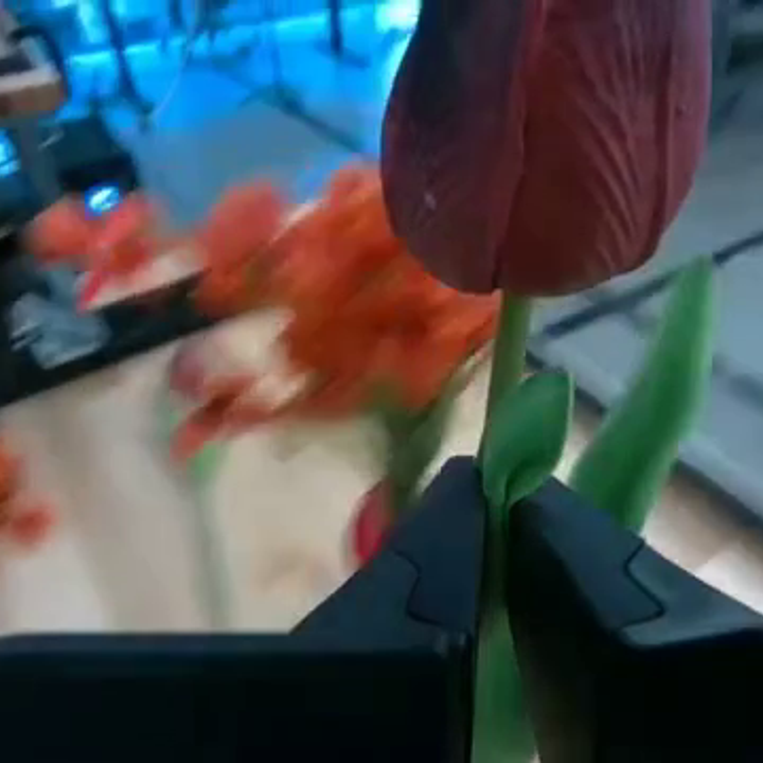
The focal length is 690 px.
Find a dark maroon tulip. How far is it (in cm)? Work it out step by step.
Location: (547, 117)
Endpoints: (384, 147), (702, 147)
Apparent span = 702 - 384 = 318 px
Physical span ≈ 4.2 cm
Distance from the camera = focal length * physical span / apparent span = 690 * 4.2 / 318 = 9.1 cm
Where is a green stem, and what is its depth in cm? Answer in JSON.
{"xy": [513, 316], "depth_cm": 10.0}
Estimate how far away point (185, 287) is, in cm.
70.2
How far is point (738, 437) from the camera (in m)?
1.69
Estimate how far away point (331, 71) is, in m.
4.14
